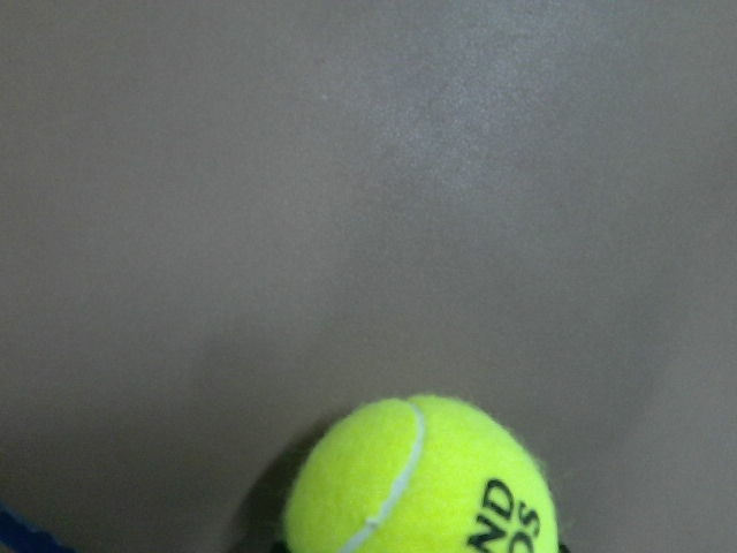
the point at (50, 229) distance to camera = 157 mm.
real distance the point at (158, 242) to the point at (662, 217) = 170 mm.
the point at (708, 149) → the point at (274, 439) length = 181 mm.
the point at (440, 490) distance to camera = 116 mm.
the point at (264, 82)–the point at (50, 229) distance = 78 mm.
